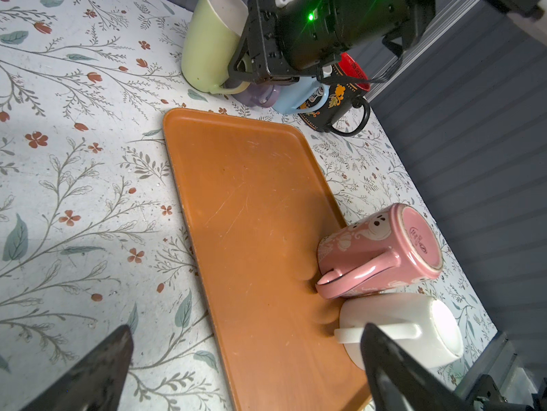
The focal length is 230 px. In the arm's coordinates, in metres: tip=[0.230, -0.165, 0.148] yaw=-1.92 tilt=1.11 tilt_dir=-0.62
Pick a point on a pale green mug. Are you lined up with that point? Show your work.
Pale green mug: at (209, 46)
Spot straight below the gripper: (166, 354)
Offset right in the picture ≈ -0.022 m (measured in the arm's xy plane; from this camera angle, the point appears right of the landing spot)
Offset up in the picture ≈ 0.308 m
Picture right, in the arm's axes = (cos(yaw), sin(yaw)) = (cos(-1.92), sin(-1.92)) = (-0.342, -0.940)
Picture up, in the arm's axes = (-sin(yaw), cos(yaw)) = (0.940, -0.342)
Move = offset right * picture right + offset up * picture up = -0.022 * (-0.342, -0.940) + 0.308 * (0.940, -0.342) = (0.297, -0.085) m
Goal = tip + move = (0.230, -0.165) + (0.297, -0.085) = (0.527, -0.250) m
Distance to move = sqrt(0.297^2 + (-0.085)^2) = 0.309 m
Lined up (within 0.02 m)? 0.309 >= 0.02, so no
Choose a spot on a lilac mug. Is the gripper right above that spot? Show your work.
Lilac mug: at (256, 95)
Spot straight below the gripper: (166, 354)
Offset right in the picture ≈ 0.074 m
Offset up in the picture ≈ 0.338 m
Picture right, in the arm's axes = (cos(yaw), sin(yaw)) = (cos(-1.92), sin(-1.92)) = (-0.342, -0.940)
Picture up, in the arm's axes = (-sin(yaw), cos(yaw)) = (0.940, -0.342)
Move = offset right * picture right + offset up * picture up = 0.074 * (-0.342, -0.940) + 0.338 * (0.940, -0.342) = (0.292, -0.185) m
Goal = tip + move = (0.230, -0.165) + (0.292, -0.185) = (0.522, -0.350) m
Distance to move = sqrt(0.292^2 + (-0.185)^2) = 0.346 m
Lined up (within 0.02 m)? 0.346 >= 0.02, so no
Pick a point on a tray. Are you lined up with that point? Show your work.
Tray: at (238, 170)
Spot straight below the gripper: (166, 354)
Offset right in the picture ≈ 0.059 m
Offset up in the picture ≈ 0.208 m
Picture right, in the arm's axes = (cos(yaw), sin(yaw)) = (cos(-1.92), sin(-1.92)) = (-0.342, -0.940)
Picture up, in the arm's axes = (-sin(yaw), cos(yaw)) = (0.940, -0.342)
Move = offset right * picture right + offset up * picture up = 0.059 * (-0.342, -0.940) + 0.208 * (0.940, -0.342) = (0.175, -0.127) m
Goal = tip + move = (0.230, -0.165) + (0.175, -0.127) = (0.405, -0.292) m
Distance to move = sqrt(0.175^2 + (-0.127)^2) = 0.216 m
Lined up (within 0.02 m)? 0.216 >= 0.02, so no
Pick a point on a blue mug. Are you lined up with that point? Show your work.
Blue mug: at (298, 95)
Spot straight below the gripper: (166, 354)
Offset right in the picture ≈ 0.151 m
Offset up in the picture ≈ 0.370 m
Picture right, in the arm's axes = (cos(yaw), sin(yaw)) = (cos(-1.92), sin(-1.92)) = (-0.342, -0.940)
Picture up, in the arm's axes = (-sin(yaw), cos(yaw)) = (0.940, -0.342)
Move = offset right * picture right + offset up * picture up = 0.151 * (-0.342, -0.940) + 0.370 * (0.940, -0.342) = (0.296, -0.268) m
Goal = tip + move = (0.230, -0.165) + (0.296, -0.268) = (0.526, -0.433) m
Distance to move = sqrt(0.296^2 + (-0.268)^2) = 0.399 m
Lined up (within 0.02 m)? 0.399 >= 0.02, so no
